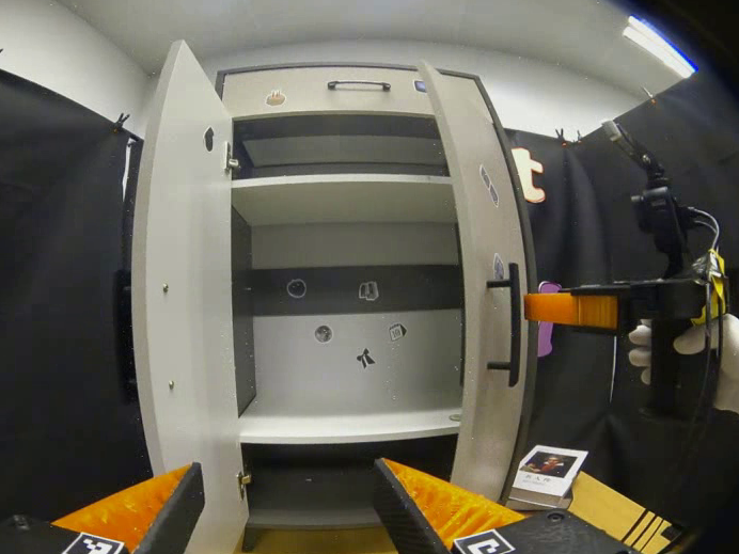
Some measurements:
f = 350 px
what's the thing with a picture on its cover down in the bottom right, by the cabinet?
a white book or box
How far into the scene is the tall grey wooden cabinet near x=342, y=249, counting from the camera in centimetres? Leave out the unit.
76.9
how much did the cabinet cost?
can't tell from the photo
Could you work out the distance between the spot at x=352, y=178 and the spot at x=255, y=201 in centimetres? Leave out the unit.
18.0
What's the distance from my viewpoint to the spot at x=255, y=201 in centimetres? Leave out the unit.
57.3
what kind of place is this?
it's an indoor space with black curtains hung along the sides and pale walls above them.
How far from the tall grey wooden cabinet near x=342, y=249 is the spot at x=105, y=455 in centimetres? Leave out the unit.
100.6
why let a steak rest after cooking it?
resting lets the juices settle back into the meat so fewer run out when you cut it.
